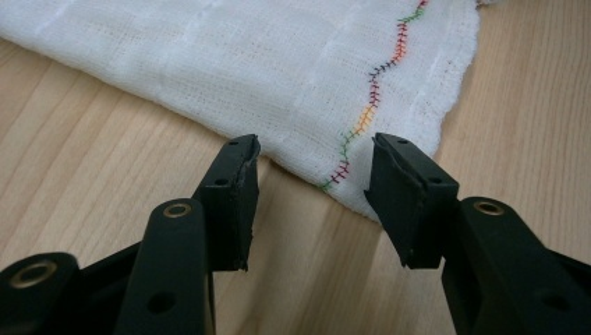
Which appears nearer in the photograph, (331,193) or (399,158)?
(399,158)

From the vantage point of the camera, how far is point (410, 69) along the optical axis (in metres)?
0.118

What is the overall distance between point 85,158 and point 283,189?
74 millimetres

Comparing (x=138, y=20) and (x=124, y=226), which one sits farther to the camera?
(x=138, y=20)

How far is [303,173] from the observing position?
11.0 cm

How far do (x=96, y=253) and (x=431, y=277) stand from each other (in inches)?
4.39

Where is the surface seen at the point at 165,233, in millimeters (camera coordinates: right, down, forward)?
(-26, 14, 61)

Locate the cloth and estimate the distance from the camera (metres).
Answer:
(279,77), 0.118 metres

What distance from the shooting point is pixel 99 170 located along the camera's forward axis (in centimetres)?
10.9

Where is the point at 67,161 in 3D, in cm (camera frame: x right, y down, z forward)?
(-8.3, -0.2, 10.9)

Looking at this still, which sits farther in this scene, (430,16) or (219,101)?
(430,16)

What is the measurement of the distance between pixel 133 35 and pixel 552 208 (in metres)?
0.177

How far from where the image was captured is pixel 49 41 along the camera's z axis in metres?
0.120

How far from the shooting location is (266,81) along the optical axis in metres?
0.117

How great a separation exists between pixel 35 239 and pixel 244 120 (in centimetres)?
8.0

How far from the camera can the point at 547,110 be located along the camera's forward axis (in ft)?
0.422

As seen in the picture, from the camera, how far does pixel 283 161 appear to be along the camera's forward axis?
111 mm

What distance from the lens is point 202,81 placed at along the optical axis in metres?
0.117
